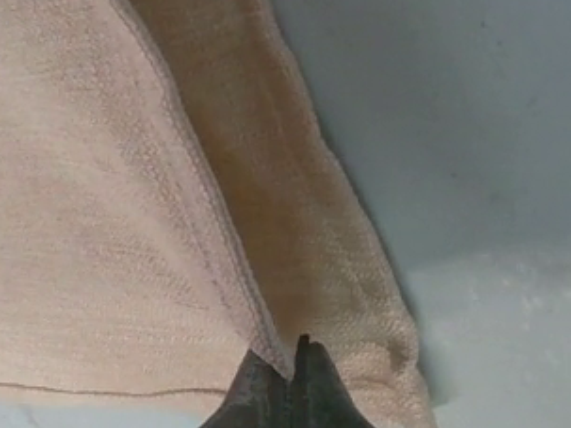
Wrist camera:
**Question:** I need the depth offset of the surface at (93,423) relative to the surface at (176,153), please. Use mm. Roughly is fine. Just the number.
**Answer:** 117

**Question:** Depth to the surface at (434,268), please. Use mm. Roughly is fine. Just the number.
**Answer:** 143

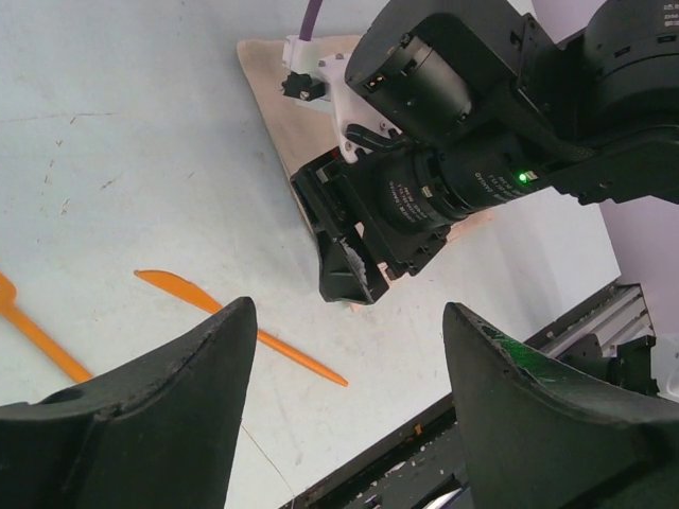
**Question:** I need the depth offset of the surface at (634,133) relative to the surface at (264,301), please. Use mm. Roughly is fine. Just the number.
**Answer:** -195

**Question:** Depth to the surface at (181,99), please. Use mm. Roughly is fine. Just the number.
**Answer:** 360

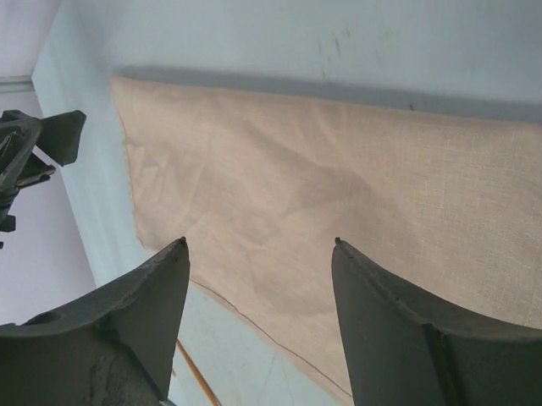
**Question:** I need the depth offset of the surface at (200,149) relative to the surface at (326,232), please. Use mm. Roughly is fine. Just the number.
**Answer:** 95

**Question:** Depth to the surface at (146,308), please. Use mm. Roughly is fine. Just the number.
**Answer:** 91

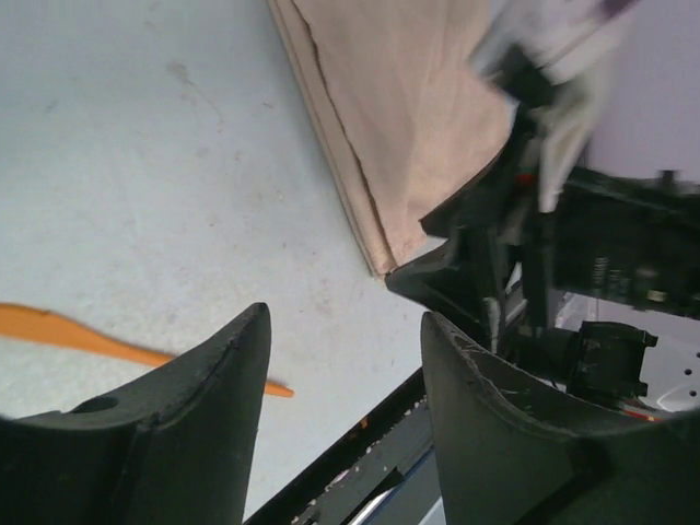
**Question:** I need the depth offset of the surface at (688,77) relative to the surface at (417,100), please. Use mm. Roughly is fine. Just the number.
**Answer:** 238

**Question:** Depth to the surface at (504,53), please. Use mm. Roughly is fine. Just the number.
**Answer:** 159

